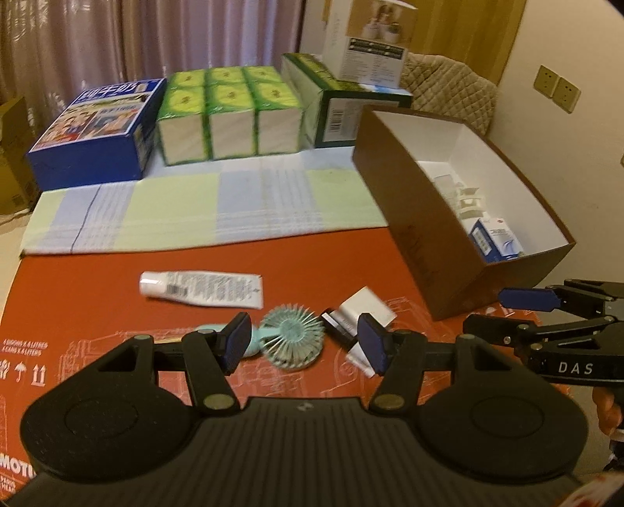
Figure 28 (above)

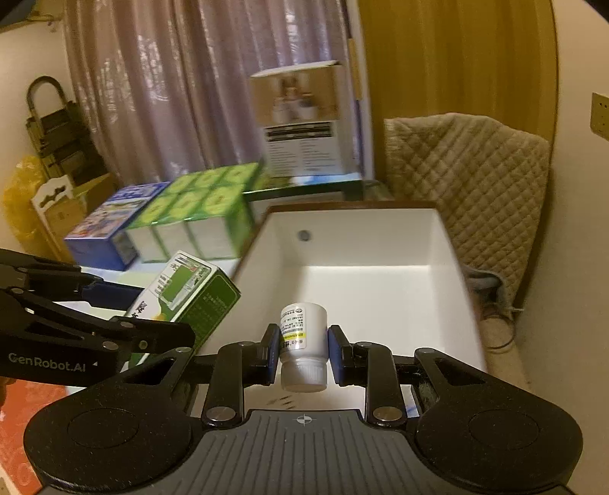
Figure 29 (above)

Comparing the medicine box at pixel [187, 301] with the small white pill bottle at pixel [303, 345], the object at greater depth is the medicine box.
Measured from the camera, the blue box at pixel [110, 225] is 54.7 centimeters away.
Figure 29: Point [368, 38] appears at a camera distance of 44.0 centimeters.
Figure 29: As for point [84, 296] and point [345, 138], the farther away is point [345, 138].
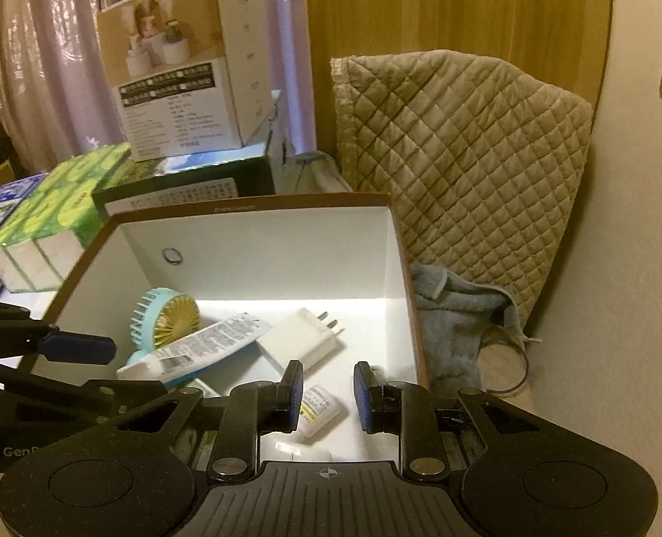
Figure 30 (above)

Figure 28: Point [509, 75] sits 67.4 centimeters from the camera.
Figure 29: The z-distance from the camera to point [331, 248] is 44.1 centimeters.
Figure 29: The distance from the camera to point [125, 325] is 10.5 centimeters.
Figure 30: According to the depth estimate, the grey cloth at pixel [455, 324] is 56.1 centimeters from the camera.
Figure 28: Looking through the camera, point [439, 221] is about 30.2 centimeters away.
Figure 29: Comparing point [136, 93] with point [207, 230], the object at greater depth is point [136, 93].
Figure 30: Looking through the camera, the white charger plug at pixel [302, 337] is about 26.2 centimeters away.
